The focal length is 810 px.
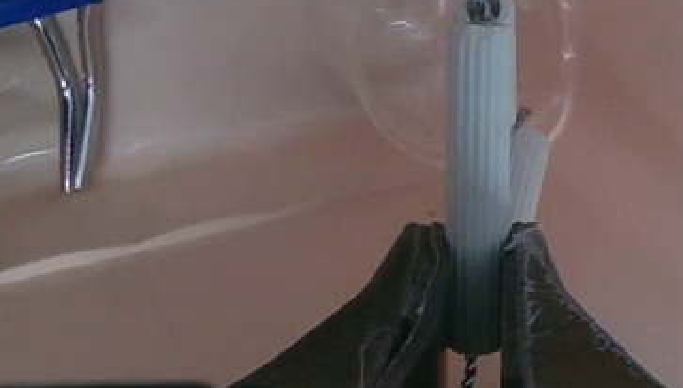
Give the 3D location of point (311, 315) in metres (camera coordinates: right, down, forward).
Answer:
(-0.006, 0.027, 0.191)

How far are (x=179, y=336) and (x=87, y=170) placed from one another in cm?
7.2

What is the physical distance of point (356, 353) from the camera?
89 mm

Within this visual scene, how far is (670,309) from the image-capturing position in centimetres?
16.7

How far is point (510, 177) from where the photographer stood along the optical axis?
0.125 m

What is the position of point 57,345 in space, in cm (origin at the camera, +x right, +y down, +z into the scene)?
(-5.8, 3.1, 19.2)

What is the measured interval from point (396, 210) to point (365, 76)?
52 mm

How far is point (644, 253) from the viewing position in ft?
0.609

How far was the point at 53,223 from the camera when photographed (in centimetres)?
22.9

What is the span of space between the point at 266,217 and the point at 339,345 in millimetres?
139

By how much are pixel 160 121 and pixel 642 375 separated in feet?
0.636

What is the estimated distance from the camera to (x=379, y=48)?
254mm

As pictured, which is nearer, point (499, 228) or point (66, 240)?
point (499, 228)

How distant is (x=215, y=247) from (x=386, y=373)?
0.462ft

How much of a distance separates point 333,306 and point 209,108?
0.084m

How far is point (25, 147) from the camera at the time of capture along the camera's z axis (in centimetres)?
23.9

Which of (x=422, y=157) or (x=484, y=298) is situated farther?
(x=422, y=157)

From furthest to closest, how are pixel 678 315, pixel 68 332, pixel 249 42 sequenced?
pixel 249 42 > pixel 68 332 > pixel 678 315

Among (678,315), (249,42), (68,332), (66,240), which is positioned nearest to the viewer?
(678,315)

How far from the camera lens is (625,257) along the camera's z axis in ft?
0.613

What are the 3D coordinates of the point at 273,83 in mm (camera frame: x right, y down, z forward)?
(-19, -33, 252)

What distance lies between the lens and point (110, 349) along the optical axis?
0.621ft
